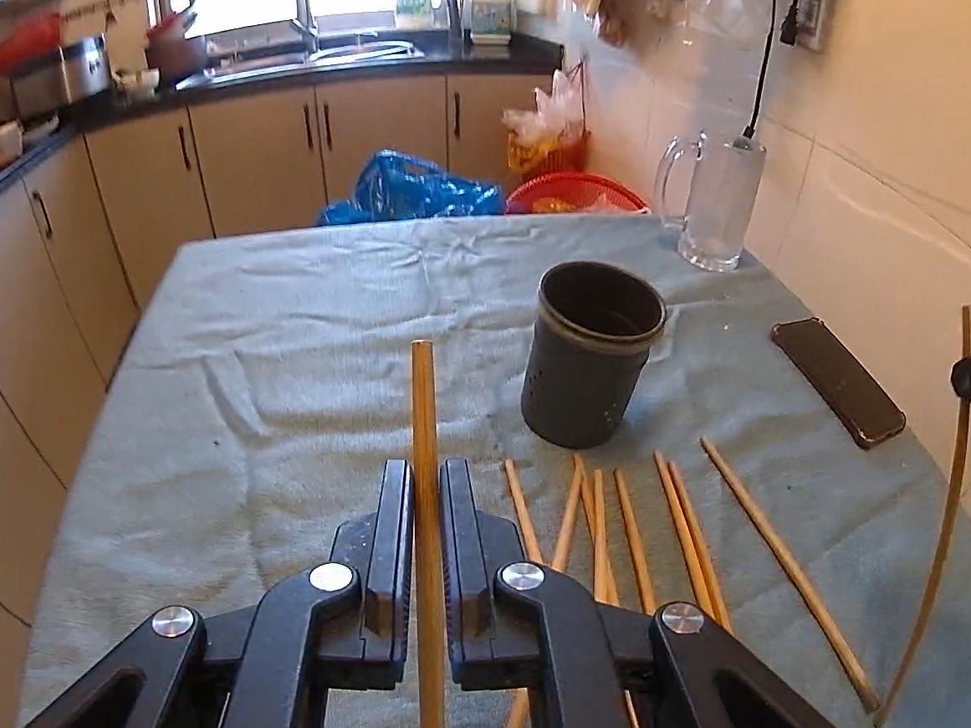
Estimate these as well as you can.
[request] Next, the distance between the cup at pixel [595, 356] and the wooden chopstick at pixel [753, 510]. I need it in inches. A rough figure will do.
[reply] Looks like 6 inches.
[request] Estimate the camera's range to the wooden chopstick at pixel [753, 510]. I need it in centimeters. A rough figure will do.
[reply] Maybe 28 centimeters.
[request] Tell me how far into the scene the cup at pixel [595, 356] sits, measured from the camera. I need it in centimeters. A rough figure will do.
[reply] Somewhere near 28 centimeters.
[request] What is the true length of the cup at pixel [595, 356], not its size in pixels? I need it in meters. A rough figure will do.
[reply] It's about 0.12 meters long.
